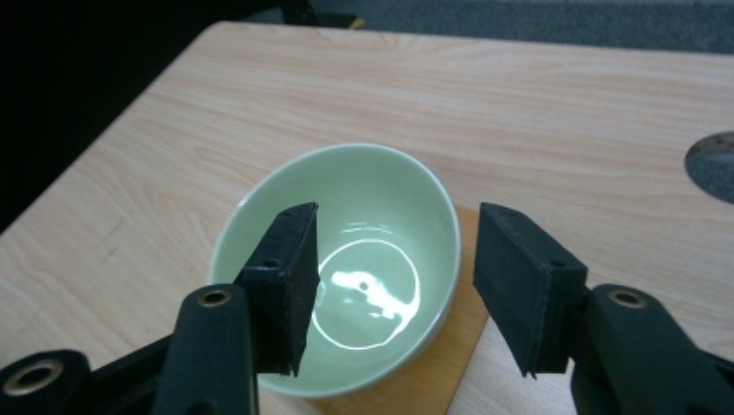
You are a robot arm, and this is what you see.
Operator: Please tell me the depth of the surface at [464, 319] as seen from the camera. Report lengths in centimetres. Return JSON.
Robot: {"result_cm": 19.6}
Operator: What's the spatial distance between the bowl at [347, 260] and the surface at [464, 319]? Report lengths in centimetres. Return JSON.
Robot: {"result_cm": 7.6}
Operator: For the bowl at [347, 260] and the surface at [153, 270], which is farther from the camera? Return JSON.
Robot: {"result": "surface at [153, 270]"}
Operator: Need to know if the surface at [338, 196] is further from the camera than the surface at [170, 298]. Return JSON.
Robot: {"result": false}
Operator: How far from the camera would you say the surface at [598, 42] is? Report lengths in centimetres. Return JSON.
Robot: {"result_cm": 104.6}
Operator: Work out whether the surface at [438, 339] or the surface at [575, 308] is the more distant one. Return JSON.
Robot: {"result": "surface at [438, 339]"}
